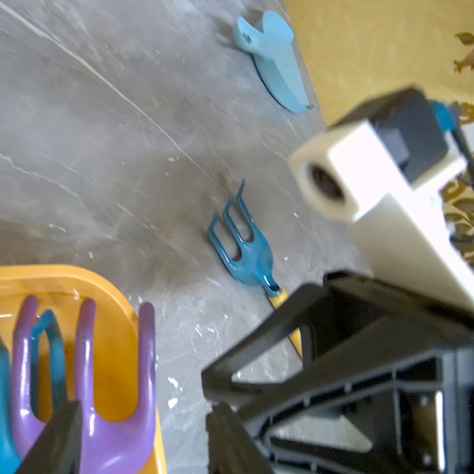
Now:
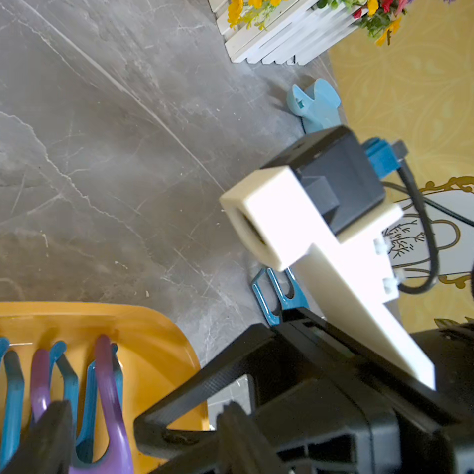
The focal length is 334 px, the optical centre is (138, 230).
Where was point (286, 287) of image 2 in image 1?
[246, 232]
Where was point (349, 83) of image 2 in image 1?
[303, 16]
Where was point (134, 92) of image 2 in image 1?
[56, 37]
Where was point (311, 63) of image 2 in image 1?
out of view
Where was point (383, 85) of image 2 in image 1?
[337, 14]
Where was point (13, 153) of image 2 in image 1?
out of view
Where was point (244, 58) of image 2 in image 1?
out of view
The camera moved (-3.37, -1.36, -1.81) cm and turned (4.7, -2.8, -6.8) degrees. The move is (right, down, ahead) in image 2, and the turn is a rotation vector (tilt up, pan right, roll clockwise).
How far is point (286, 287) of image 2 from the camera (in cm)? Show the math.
In image 1: (246, 232)
Lens distortion: small
Without the rotation = (246, 232) rotated by (-4.7, 2.8, 6.8) degrees = (262, 274)
Shift in x = 262 - 286 = -24 px
Pixels from centre = 262 - 138 = 124 px
Depth = (focal length * move right - pixels from centre * move ahead) / shift = (334 * (-3.37) - 124 * (-1.81)) / (-24) = (-1125.58 - (-224.44)) / (-24) = -901.14 / (-24) = 37.5 cm
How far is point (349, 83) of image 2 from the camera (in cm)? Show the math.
In image 1: (303, 16)
Lens distortion: small, but non-square pixels can throw off triangulation
Estimated depth ~ 64.5 cm
